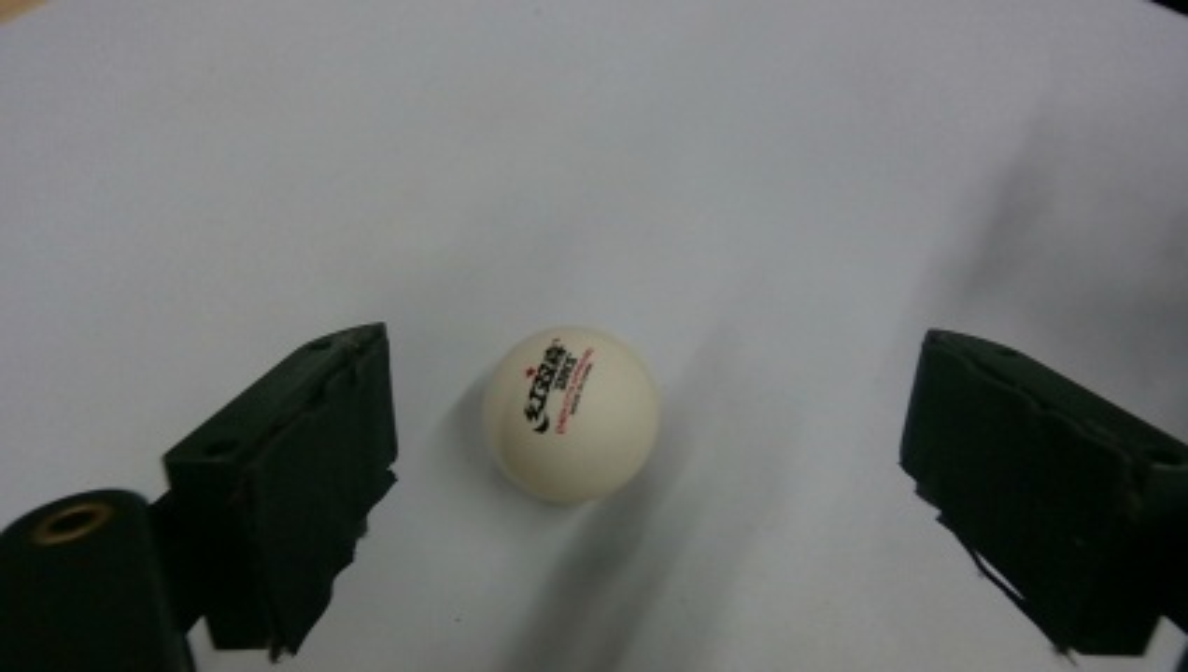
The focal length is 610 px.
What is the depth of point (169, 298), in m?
0.16
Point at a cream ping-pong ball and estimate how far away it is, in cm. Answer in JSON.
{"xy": [570, 399], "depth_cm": 12.0}
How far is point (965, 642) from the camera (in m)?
0.14
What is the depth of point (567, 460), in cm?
12.1
